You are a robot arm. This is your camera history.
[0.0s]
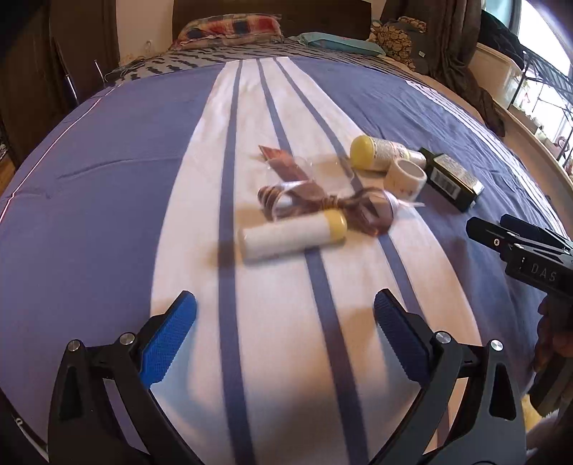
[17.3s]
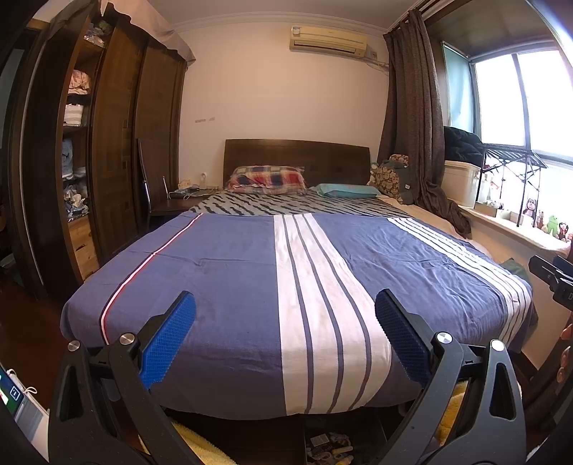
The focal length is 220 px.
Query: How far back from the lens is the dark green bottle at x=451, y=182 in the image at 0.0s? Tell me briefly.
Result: About 6.6 in from the camera.
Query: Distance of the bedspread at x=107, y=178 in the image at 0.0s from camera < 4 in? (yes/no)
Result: No
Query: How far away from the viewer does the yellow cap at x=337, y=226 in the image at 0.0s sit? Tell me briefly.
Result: Close to 5.2 in.
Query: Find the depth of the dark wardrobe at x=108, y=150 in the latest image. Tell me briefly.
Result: 41.6 in.
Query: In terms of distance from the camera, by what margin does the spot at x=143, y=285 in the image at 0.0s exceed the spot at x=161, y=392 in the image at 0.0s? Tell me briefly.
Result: Just about 1.4 in.
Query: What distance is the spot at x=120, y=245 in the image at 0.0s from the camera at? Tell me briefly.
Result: Around 5.0 in.
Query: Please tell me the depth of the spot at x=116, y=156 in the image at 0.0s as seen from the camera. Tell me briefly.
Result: Around 7.8 in.
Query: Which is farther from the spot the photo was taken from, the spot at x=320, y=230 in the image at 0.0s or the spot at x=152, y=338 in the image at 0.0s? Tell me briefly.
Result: Looks like the spot at x=320, y=230 in the image at 0.0s.
